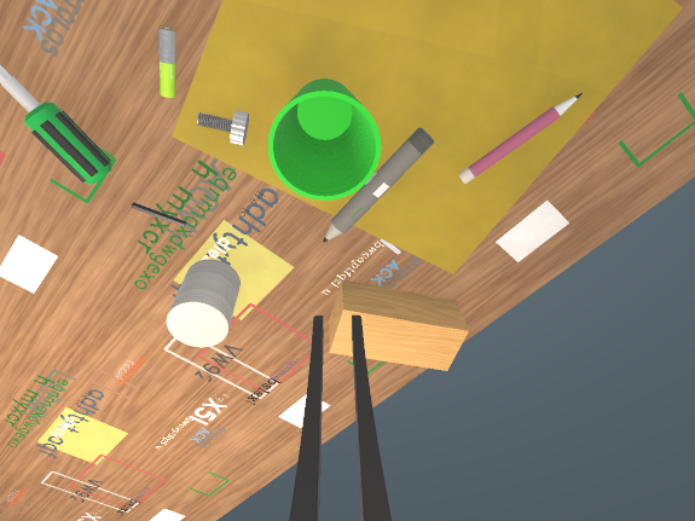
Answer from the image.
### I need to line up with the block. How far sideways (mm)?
right: 56

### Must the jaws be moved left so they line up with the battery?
Yep.

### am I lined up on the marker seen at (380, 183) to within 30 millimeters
Nope.

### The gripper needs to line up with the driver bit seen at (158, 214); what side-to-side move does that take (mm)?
left: 148

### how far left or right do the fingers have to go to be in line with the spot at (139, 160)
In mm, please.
left: 155

